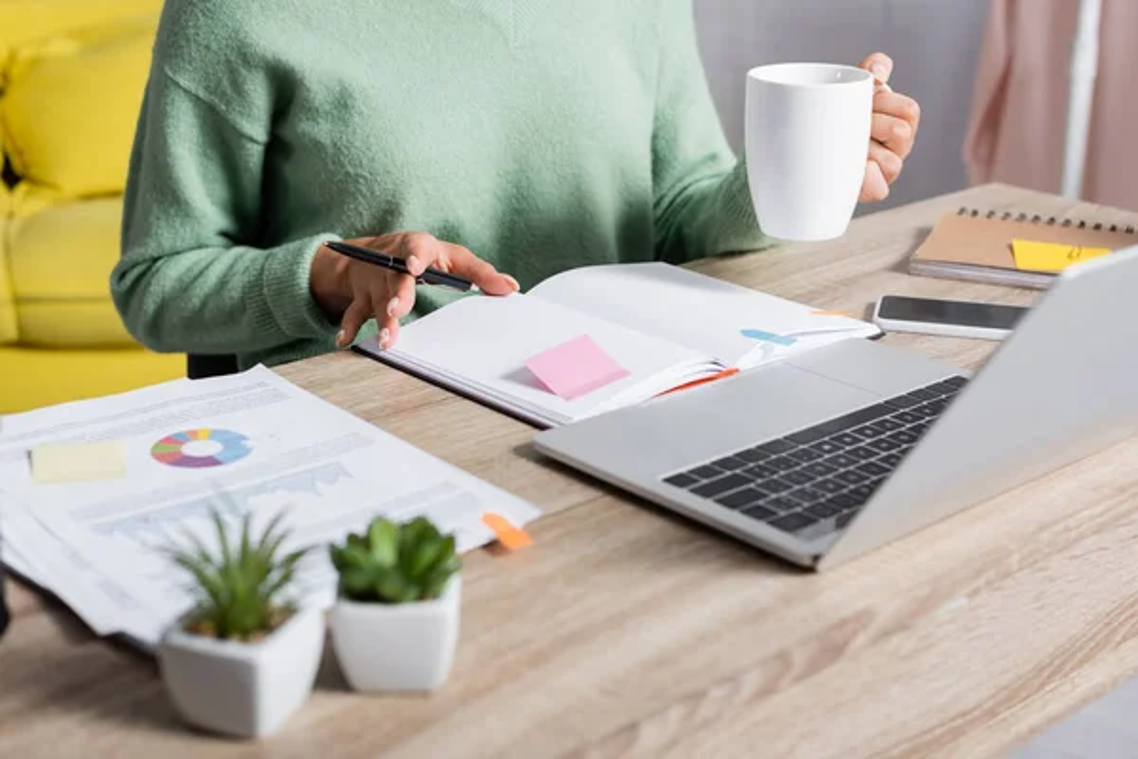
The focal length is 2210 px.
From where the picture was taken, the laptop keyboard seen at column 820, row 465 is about 126.3 centimeters away.
